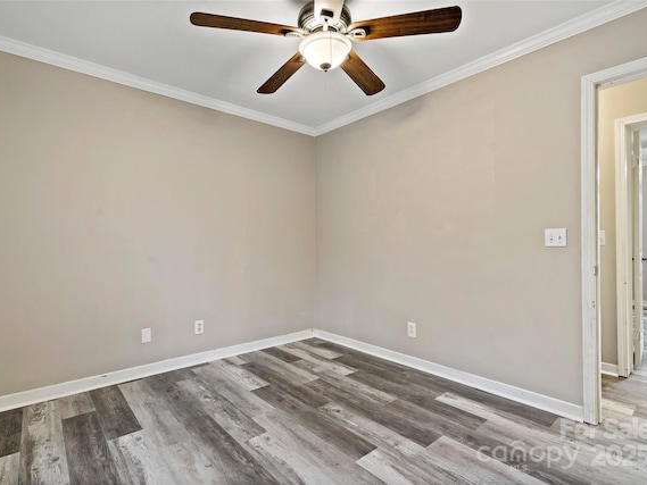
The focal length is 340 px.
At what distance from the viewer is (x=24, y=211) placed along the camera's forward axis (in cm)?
228

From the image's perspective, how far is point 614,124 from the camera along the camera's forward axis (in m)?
2.97

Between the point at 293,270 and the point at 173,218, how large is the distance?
1451mm

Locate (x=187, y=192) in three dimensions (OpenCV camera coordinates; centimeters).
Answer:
(-125, -46, 304)

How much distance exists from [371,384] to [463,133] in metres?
2.11

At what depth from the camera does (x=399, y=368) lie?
2996 millimetres

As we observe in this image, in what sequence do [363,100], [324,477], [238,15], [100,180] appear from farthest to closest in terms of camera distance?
[363,100], [100,180], [238,15], [324,477]

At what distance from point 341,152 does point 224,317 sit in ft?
7.05

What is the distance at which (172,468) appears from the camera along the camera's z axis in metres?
1.65

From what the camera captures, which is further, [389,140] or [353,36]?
[389,140]

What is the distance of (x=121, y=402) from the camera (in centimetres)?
230

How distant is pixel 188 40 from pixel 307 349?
289 cm

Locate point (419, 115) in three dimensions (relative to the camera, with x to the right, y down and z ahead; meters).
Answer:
(0.84, -1.13, 3.01)

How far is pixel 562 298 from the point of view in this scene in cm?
221

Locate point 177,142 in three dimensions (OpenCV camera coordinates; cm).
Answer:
(-131, -90, 300)

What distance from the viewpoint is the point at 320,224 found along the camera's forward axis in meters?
4.02

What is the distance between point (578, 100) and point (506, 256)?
42.2 inches

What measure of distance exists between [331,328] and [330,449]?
2.05 meters

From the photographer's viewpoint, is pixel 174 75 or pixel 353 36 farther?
pixel 174 75

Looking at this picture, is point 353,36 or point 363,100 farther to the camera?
point 363,100

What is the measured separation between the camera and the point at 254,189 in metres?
3.52

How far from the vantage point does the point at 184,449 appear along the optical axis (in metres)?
1.80

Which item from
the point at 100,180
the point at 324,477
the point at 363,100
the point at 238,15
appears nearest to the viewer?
the point at 324,477
